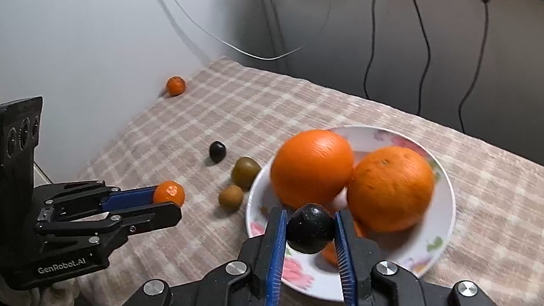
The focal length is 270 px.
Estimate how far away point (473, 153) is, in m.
0.27
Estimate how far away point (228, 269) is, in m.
0.08
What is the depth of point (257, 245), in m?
0.10
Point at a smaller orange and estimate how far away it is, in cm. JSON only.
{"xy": [168, 191], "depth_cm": 17.7}
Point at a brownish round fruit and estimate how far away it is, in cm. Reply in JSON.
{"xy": [231, 197], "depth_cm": 26.0}
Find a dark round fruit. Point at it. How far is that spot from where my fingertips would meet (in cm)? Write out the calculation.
Where the fingertips would meet: pixel (309, 223), depth ~ 12.9 cm
Dark round fruit: pixel (311, 224), depth ~ 11.8 cm
Forward = object depth - fingertip depth = 11.8 - 12.9 = -1.1 cm
Right of the fingertips ~ 0.1 cm
Down from the fingertips ~ -0.2 cm
Distance = sqrt(forward**2 + right**2 + down**2) = sqrt((-1.1)**2 + 0.1**2 + (-0.2)**2) = 1.1 cm
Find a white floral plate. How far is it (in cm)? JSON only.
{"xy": [415, 248], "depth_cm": 18.7}
